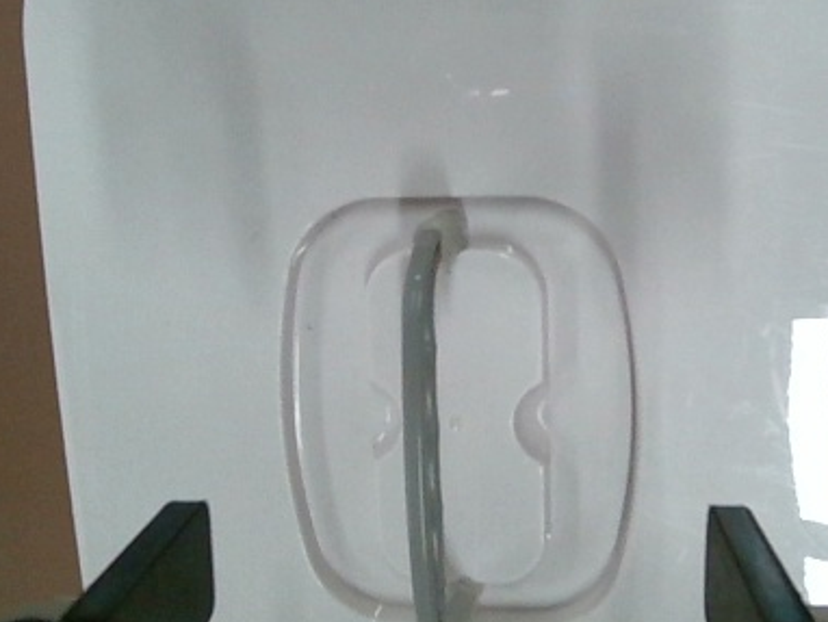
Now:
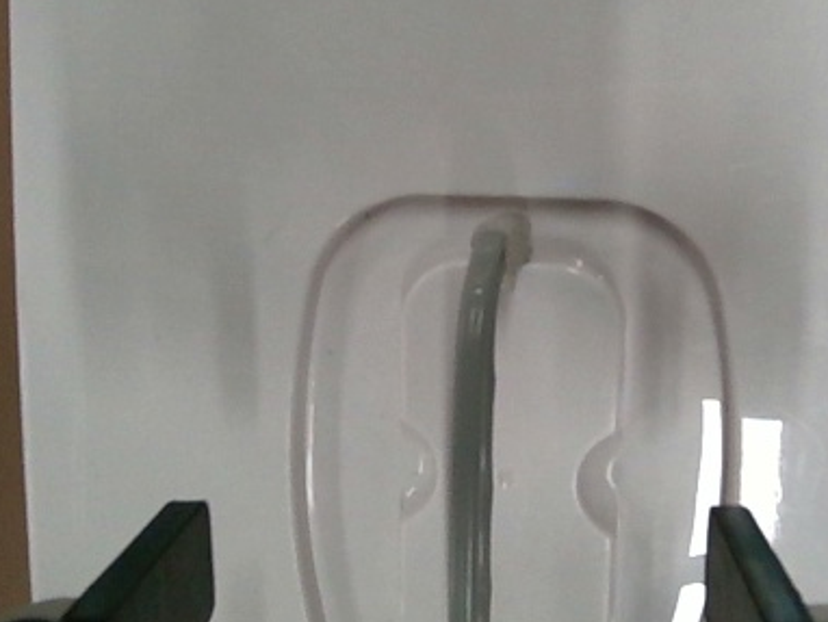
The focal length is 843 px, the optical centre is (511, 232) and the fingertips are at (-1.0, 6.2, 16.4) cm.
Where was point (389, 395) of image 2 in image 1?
[359, 360]
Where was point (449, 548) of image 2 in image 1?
[406, 488]
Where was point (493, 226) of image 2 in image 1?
[429, 225]
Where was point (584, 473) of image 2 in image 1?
[519, 416]
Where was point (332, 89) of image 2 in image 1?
[298, 116]
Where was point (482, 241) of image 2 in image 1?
[421, 237]
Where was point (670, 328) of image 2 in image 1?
[583, 298]
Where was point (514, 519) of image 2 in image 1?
[464, 454]
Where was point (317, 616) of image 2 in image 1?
[311, 539]
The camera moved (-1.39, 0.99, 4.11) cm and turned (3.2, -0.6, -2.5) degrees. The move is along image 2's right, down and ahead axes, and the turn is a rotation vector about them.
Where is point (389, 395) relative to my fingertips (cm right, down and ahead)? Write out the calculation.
Match in image 1: (359, 360)
Lens distortion: small
With the camera's turn undone = (359, 360) rotated by (-3.2, 0.6, 2.5) degrees = (360, 402)
Parallax in x = 360 − 389 = -29 px
Pixels from centre = 360 − 511 = -151 px
Depth = (focal length × move right − pixels from centre × move ahead) / parallax = (843 × (-1.39) − (-151) × 4.11) / (-29) = (-1171.77 − (-620.61)) / (-29) = -551.16 / (-29) = 19.0 cm
Right of the camera = (x − centre x) × depth / focal length = (389 − 511) × 19.0 / 843 = -2.7 cm
Down from the camera = (y − centre y) × depth / focal length = (395 − 232) × 19.0 / 843 = 3.7 cm
From the fingertips = (right, down, depth) − fingertips = (-2.7, 3.7, 19.0) − (-1.0, 6.2, 16.4) = (-1.7, -2.5, 2.6) cm
Would the fingertips close on that exact spot? no
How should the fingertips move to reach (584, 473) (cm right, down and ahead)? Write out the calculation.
Match in image 1: (519, 416)
Lens distortion: small
With the camera's turn undone = (519, 416) rotated by (-3.2, 0.6, 2.5) degrees = (519, 466)
Parallax in x = 519 − 584 = -65 px
Pixels from centre = 519 − 511 = 8 px
Depth = (focal length × move right − pixels from centre × move ahead) / parallax = (843 × (-1.39) − 8 × 4.11) / (-65) = (-1171.77 − 32.88) / (-65) = -1204.65 / (-65) = 18.5 cm
Right of the camera = (x − centre x) × depth / focal length = (584 − 511) × 18.5 / 843 = 1.6 cm
Down from the camera = (y − centre y) × depth / focal length = (473 − 232) × 18.5 / 843 = 5.3 cm
From the fingertips = (right, down, depth) − fingertips = (1.6, 5.3, 18.5) − (-1.0, 6.2, 16.4) = (2.6, -0.9, 2.1) cm
Would the fingertips close on that exact spot? no
